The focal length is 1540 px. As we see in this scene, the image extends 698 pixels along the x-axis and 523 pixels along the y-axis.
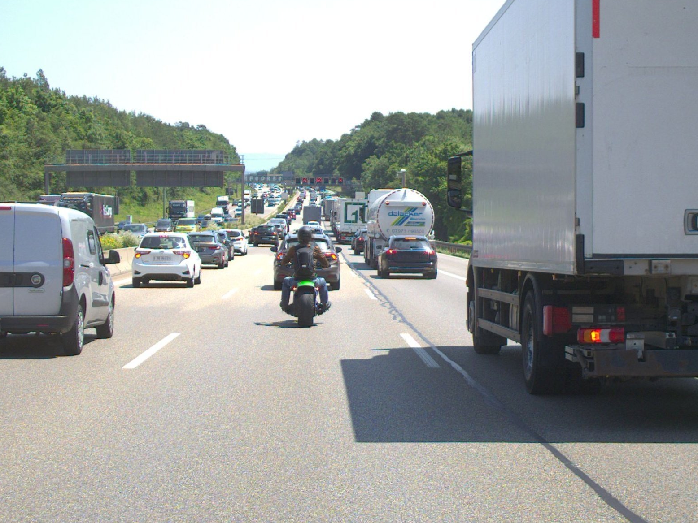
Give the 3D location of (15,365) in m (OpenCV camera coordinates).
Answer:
(-3.81, 1.18, 17.53)

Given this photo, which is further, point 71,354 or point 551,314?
point 71,354

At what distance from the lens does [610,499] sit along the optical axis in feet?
29.7

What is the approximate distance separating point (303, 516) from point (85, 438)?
3.56 m

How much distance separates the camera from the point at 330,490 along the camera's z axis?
9173mm

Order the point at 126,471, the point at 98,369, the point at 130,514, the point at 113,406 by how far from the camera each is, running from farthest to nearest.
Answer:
the point at 98,369
the point at 113,406
the point at 126,471
the point at 130,514

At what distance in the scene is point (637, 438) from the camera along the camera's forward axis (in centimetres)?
1160

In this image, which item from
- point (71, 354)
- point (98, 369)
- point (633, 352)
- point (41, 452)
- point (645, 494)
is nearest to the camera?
point (645, 494)

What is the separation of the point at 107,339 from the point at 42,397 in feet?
24.1

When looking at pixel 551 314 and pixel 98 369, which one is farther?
pixel 98 369

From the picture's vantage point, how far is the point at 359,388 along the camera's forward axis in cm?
1512

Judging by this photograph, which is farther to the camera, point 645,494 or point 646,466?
point 646,466

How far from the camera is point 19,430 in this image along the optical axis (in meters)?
11.8

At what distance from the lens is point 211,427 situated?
1207 cm

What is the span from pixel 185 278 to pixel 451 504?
33423mm

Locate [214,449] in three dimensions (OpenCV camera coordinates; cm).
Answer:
(-96, 133, 1092)

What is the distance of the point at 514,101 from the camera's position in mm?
16253

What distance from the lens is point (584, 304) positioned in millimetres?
13637

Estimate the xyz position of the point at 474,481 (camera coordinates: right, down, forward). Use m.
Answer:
(0.77, 1.35, 9.51)

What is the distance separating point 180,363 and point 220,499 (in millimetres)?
9001

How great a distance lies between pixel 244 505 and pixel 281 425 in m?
3.61

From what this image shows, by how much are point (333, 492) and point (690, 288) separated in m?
4.24

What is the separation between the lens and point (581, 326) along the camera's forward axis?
43.4ft
